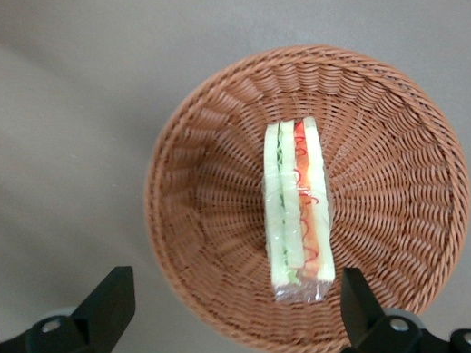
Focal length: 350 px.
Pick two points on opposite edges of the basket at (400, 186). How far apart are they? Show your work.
True span ≈ 28.9 cm
Edge pixels: (161, 268), (450, 128)
Apparent span = √((450 − 161)² + (268 − 128)²) = 321 px
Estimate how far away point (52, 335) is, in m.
0.10
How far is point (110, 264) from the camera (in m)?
0.39
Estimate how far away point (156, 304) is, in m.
0.40
